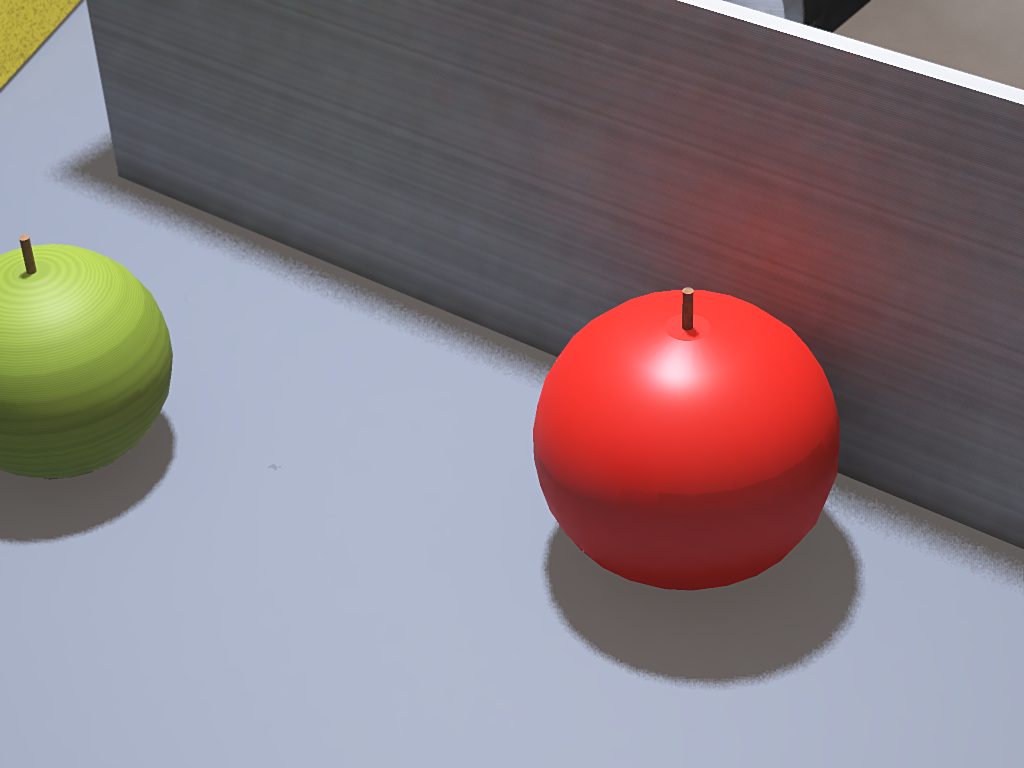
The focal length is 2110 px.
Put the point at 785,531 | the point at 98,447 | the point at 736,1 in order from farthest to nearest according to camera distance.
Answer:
1. the point at 736,1
2. the point at 98,447
3. the point at 785,531

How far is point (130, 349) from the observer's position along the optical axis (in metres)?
0.520

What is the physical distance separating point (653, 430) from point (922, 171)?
0.084 metres

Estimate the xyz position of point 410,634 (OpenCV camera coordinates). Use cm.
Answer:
(-2.4, 5.9, 49.6)

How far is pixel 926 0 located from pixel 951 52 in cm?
3.6

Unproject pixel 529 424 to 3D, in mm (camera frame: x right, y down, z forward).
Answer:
(5, 11, 556)

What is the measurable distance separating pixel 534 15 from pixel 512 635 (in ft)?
0.495

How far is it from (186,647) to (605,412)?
11.6 centimetres

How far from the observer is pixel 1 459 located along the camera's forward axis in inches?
20.59

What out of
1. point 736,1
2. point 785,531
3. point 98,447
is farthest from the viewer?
point 736,1

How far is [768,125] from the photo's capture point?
1.604 feet

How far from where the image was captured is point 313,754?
1.536 ft

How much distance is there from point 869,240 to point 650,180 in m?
0.061

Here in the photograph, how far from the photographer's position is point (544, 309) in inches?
22.48

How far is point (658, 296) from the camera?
492 mm

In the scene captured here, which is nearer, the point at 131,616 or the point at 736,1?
the point at 131,616

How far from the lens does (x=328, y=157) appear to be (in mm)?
592

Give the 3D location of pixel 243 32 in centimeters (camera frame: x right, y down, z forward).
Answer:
(-7.5, -9.8, 58.6)

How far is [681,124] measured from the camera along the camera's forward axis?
1.657 ft

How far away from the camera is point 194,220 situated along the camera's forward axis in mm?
638

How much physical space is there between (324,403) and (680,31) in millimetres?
147

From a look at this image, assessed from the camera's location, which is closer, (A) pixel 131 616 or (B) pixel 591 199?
(A) pixel 131 616
